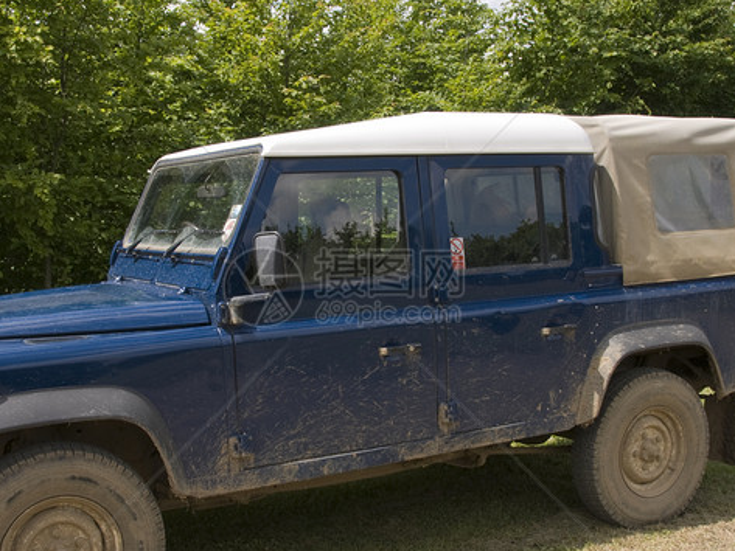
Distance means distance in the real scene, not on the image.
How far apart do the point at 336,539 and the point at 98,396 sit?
6.31ft

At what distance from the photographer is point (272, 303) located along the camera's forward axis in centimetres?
427

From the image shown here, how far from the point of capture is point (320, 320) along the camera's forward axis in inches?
173

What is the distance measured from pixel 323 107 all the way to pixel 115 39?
7.11 ft

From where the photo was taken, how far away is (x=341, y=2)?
33.2 feet

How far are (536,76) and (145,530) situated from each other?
10.3m

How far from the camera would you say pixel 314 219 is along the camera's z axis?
4.42 meters

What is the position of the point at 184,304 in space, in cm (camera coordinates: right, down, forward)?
(-85, 14, 427)

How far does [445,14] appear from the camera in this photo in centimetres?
1709

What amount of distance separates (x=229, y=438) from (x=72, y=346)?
809 mm

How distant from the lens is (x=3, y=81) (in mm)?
7386

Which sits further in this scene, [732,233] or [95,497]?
[732,233]

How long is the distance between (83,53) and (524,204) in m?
4.49

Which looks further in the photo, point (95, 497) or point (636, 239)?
point (636, 239)

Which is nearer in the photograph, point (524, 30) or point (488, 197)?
point (488, 197)

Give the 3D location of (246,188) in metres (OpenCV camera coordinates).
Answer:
(-0.57, -0.41, 4.37)

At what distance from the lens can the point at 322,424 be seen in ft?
14.4

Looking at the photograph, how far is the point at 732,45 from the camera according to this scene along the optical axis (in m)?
13.3

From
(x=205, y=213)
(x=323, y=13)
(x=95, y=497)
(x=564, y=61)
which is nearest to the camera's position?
(x=95, y=497)

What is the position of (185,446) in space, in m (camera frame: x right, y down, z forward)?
(-0.81, 0.76, 4.08)

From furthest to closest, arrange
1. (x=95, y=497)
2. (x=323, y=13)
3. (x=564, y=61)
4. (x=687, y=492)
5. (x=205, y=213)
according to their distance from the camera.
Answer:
(x=564, y=61) → (x=323, y=13) → (x=687, y=492) → (x=205, y=213) → (x=95, y=497)

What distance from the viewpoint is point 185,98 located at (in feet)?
29.3

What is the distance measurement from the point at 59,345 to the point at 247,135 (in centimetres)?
568
